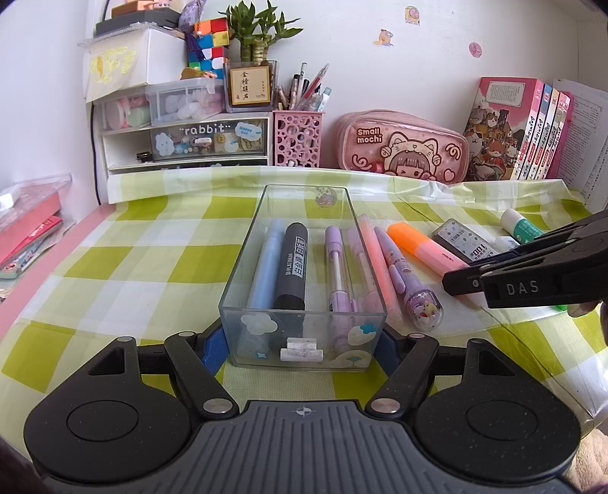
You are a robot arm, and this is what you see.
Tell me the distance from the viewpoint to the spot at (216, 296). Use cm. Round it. about 18 centimeters
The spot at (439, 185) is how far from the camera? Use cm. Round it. about 37 centimeters
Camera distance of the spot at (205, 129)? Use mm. about 294 millimeters
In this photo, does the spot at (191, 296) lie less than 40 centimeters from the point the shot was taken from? yes
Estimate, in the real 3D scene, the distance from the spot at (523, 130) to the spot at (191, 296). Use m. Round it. about 0.47 meters
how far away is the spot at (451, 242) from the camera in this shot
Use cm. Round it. about 25 centimeters
